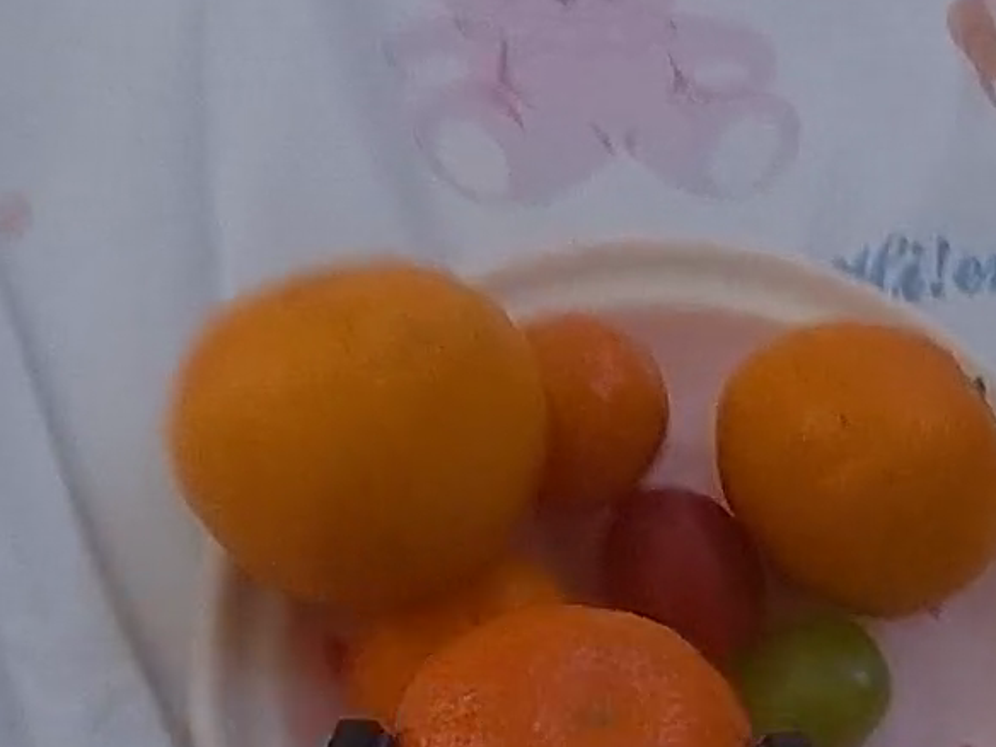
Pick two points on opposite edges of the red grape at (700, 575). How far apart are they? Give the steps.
True size ≈ 3.6 cm
Edge pixels: (609, 523), (764, 612)
Size in pixels = √((764 − 609)² + (612 − 523)²) = 179 px
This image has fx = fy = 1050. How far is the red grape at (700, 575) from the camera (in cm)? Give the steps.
Depth = focal length × true size / size in pixels = 1050 × 3.6 / 179 = 21.1 cm
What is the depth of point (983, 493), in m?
0.188
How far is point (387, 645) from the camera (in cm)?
18.2
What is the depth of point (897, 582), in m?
0.193
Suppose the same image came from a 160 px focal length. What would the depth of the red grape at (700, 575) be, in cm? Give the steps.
Depth = focal length × true size / size in pixels = 160 × 3.6 / 179 = 3.2 cm
